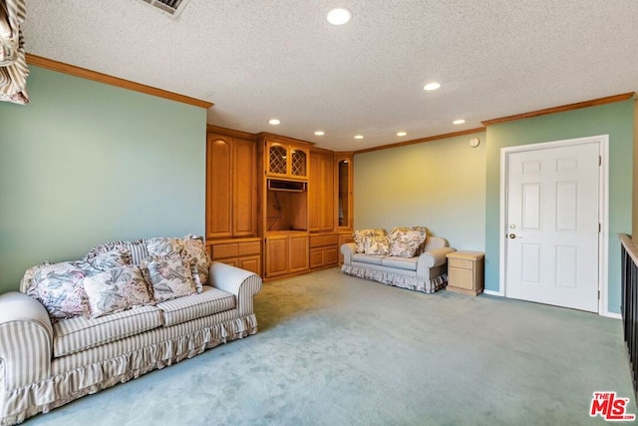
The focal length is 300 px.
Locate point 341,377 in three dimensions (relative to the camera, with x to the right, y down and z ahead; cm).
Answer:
(16, 118, 215)

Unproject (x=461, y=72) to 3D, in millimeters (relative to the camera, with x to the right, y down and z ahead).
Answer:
(1281, -1268, 2703)

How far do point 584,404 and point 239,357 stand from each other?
2370 millimetres

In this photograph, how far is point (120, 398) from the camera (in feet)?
6.35

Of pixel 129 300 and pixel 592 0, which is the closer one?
pixel 592 0

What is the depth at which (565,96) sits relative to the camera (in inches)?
127

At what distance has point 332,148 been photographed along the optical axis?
6152 millimetres

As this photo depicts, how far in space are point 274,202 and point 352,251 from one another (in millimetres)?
1803

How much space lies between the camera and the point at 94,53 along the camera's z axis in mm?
2414

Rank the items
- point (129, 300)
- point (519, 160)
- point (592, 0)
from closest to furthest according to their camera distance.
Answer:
point (592, 0), point (129, 300), point (519, 160)

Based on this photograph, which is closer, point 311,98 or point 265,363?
point 265,363

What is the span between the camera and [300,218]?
5.89 meters

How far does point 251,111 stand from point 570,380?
3.98 metres

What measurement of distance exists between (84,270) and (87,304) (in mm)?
304

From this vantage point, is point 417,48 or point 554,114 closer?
point 417,48

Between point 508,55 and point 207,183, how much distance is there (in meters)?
3.88

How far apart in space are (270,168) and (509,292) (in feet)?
13.1

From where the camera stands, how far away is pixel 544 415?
1762mm

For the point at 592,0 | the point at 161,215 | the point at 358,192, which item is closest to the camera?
the point at 592,0

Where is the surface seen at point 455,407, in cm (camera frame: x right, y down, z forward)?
(83, 119, 184)

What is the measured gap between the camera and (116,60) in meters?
2.52

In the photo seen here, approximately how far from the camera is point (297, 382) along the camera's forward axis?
2092 mm

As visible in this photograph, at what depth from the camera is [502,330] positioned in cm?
296
